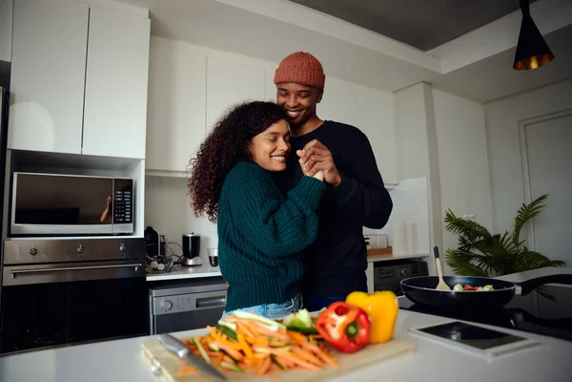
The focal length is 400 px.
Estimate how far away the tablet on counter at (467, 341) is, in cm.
75.3
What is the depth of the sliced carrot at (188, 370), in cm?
55.6
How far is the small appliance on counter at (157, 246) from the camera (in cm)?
242.8
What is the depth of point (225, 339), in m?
0.61
